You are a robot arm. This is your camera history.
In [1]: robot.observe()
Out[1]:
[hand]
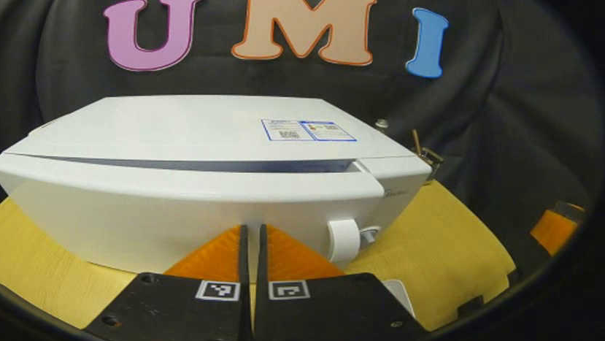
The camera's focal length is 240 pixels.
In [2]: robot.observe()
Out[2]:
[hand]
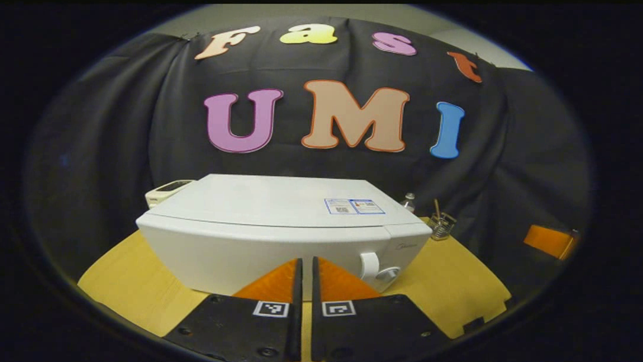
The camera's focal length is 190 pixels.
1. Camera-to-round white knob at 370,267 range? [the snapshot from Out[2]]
19.9 cm
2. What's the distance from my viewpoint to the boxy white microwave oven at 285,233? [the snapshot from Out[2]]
19.1 cm
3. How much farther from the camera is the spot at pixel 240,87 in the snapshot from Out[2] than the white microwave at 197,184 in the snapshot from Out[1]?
44.8 cm
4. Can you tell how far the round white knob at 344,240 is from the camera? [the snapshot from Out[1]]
16.1 cm
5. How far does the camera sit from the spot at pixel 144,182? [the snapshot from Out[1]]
11.6 cm
